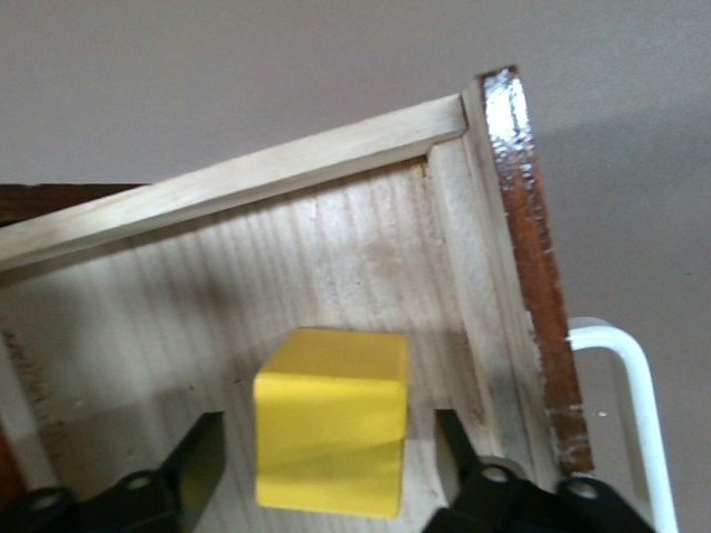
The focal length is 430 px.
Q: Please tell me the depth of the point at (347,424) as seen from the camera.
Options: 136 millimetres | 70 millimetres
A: 136 millimetres
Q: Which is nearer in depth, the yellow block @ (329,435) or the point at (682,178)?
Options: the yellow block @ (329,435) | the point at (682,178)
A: the yellow block @ (329,435)
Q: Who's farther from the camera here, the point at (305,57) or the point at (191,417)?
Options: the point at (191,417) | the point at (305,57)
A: the point at (305,57)
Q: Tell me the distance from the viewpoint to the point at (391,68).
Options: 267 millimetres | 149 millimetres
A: 267 millimetres
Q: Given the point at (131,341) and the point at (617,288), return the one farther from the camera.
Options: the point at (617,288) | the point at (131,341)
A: the point at (617,288)
